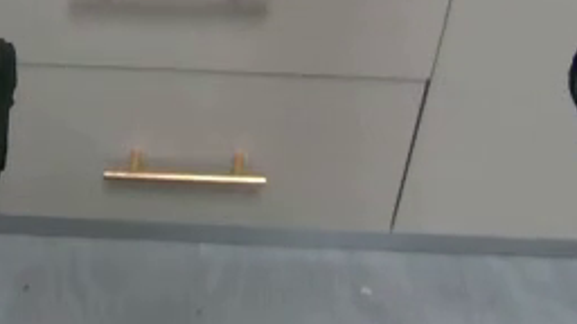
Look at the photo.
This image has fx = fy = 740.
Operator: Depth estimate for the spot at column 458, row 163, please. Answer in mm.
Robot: Estimated at 736 mm.
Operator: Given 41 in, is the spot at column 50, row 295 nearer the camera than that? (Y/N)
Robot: Y
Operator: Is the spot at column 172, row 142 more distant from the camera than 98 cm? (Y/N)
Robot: N
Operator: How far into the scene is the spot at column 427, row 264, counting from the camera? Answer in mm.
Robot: Close to 838 mm.
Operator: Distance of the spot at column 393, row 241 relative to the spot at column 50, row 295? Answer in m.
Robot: My estimate is 0.377 m.
